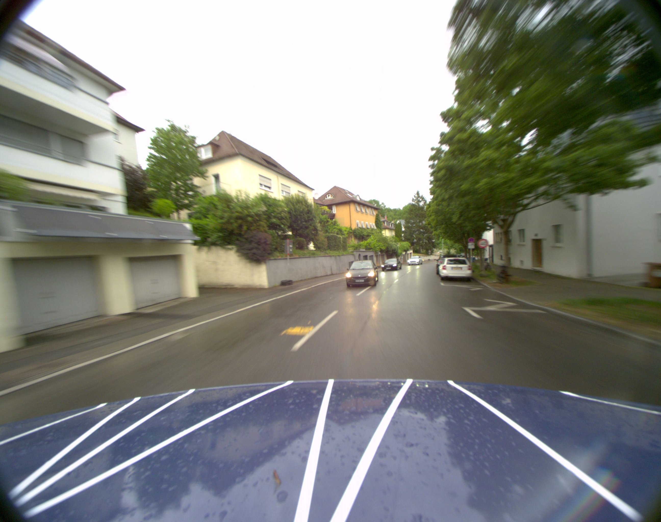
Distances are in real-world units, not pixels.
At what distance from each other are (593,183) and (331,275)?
17830 millimetres

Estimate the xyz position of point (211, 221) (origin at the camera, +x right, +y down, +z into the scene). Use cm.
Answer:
(-723, -255, 1395)

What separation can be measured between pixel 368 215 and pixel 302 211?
3395 cm

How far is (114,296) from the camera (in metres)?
7.87

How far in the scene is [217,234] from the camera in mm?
14480

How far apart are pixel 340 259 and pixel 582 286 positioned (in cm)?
1872

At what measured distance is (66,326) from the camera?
6872mm

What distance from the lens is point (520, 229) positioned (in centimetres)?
2045

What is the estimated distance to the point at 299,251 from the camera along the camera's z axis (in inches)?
733

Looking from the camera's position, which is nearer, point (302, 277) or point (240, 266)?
point (240, 266)

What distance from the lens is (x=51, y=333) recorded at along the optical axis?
651 centimetres

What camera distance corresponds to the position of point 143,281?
917 cm

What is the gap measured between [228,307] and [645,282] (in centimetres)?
1572

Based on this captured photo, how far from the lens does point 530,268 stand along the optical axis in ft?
59.2

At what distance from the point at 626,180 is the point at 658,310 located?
6.50m

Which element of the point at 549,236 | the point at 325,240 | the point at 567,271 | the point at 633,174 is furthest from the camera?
the point at 325,240

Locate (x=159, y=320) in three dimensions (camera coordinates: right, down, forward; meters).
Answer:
(-5.72, 1.90, 7.72)

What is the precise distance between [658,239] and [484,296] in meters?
9.04

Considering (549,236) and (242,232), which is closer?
(242,232)

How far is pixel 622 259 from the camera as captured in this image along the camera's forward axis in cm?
1103

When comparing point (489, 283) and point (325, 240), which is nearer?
point (489, 283)

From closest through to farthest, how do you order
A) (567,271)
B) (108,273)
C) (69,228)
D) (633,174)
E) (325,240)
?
(69,228) → (108,273) → (633,174) → (567,271) → (325,240)

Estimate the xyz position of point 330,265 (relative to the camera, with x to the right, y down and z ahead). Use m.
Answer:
(-0.09, 0.22, 22.95)
